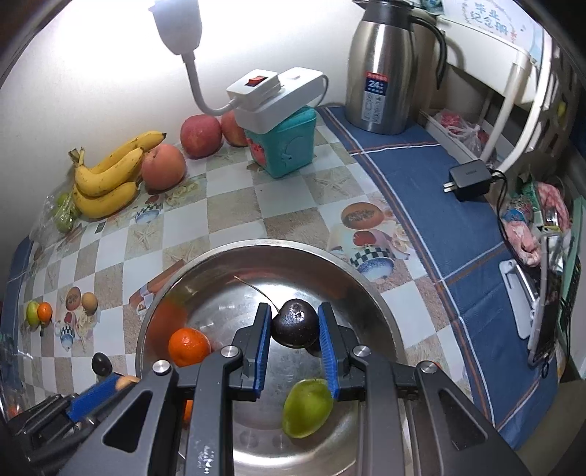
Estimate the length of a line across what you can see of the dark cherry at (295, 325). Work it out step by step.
Actual span ≈ 2.7 cm
Opposite edges: (295, 298), (295, 348)
Apparent span = 348 - 298 = 50 px
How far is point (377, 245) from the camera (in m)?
0.234
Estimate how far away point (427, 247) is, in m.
0.230
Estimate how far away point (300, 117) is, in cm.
22.9
